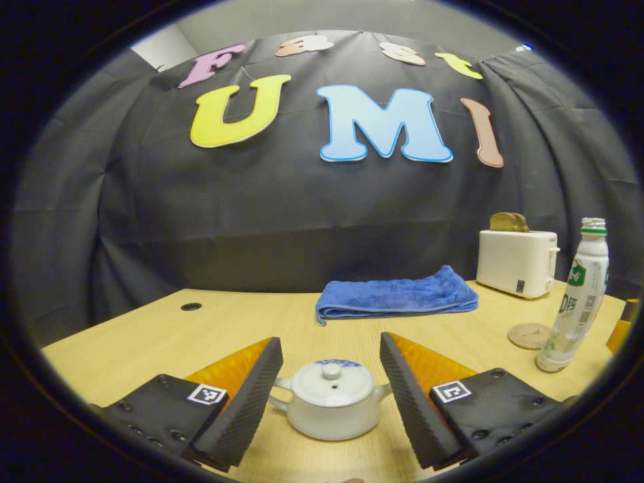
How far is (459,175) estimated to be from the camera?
51.9cm

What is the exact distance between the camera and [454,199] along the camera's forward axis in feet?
1.72

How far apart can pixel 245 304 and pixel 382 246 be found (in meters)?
0.39

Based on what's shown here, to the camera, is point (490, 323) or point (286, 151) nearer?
point (490, 323)

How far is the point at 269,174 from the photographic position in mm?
556

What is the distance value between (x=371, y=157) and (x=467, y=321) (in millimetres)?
509

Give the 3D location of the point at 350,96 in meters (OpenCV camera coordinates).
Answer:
(0.087, -0.526, 0.531)

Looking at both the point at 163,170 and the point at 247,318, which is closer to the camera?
the point at 247,318

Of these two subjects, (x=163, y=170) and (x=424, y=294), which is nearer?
(x=424, y=294)

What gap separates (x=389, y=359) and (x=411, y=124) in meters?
0.68

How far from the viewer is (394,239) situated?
545 millimetres

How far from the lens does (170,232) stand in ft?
1.86

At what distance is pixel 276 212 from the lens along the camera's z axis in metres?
0.56

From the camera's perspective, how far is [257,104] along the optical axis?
1.777ft

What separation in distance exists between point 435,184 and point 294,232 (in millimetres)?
424

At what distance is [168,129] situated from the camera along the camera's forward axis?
540mm

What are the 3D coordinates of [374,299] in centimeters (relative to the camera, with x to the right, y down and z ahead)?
(11.0, 13.8, 42.6)
